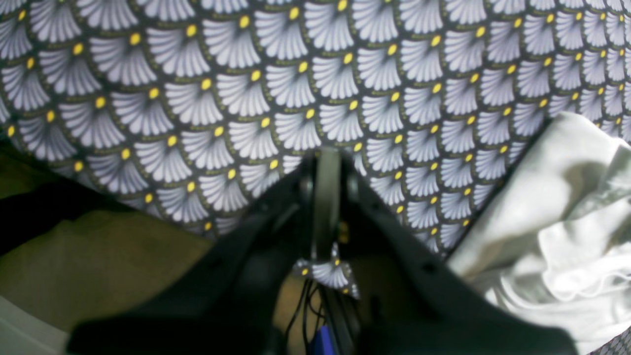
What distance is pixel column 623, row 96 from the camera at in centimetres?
20.1 centimetres
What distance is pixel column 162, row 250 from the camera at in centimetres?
97.7 centimetres
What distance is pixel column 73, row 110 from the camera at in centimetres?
14.6 centimetres
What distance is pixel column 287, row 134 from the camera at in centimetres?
16.9 centimetres
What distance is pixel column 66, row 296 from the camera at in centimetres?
99.9 centimetres
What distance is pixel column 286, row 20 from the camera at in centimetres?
14.9 centimetres
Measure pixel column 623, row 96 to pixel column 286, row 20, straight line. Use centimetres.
26.0 centimetres
